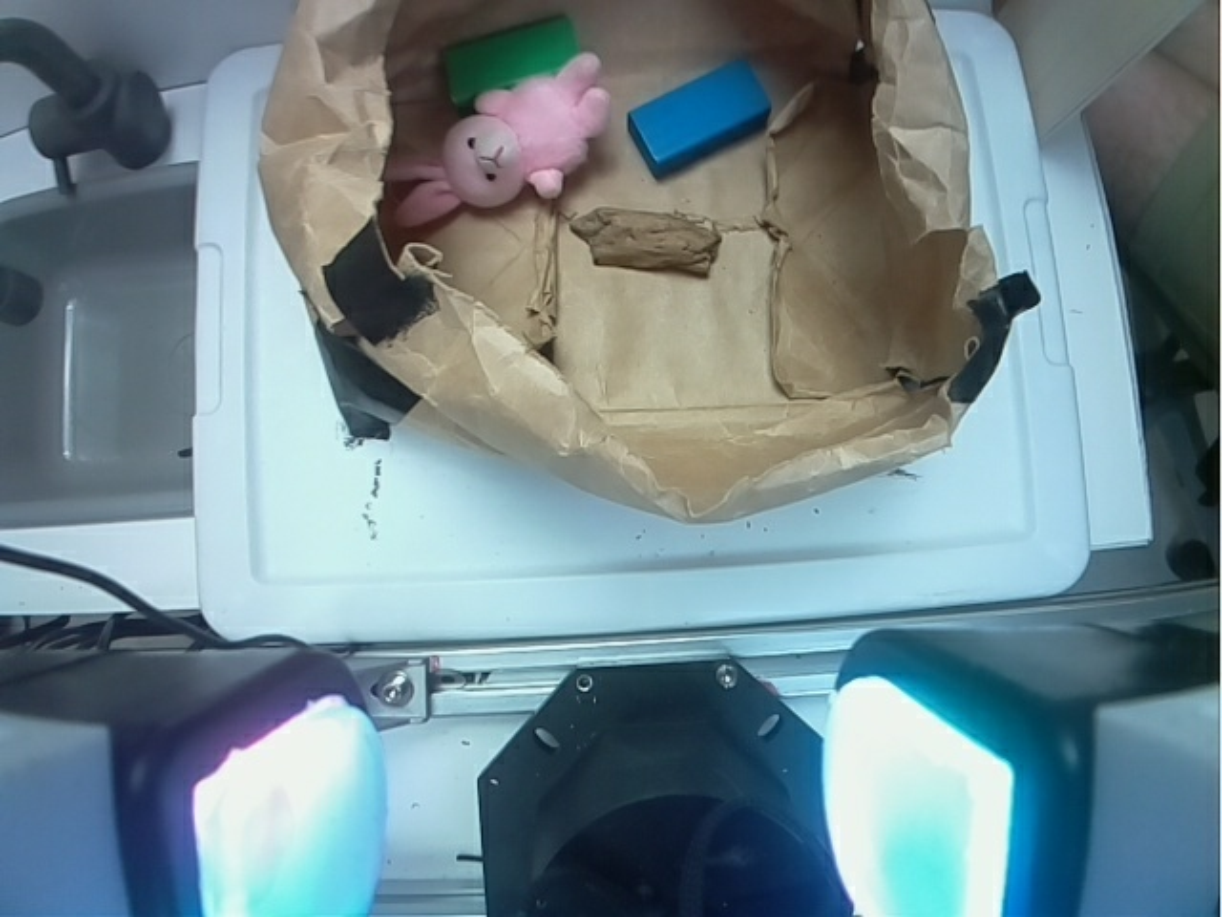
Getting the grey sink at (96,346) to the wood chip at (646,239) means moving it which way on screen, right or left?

Right

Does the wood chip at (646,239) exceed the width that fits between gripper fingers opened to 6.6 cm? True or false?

False

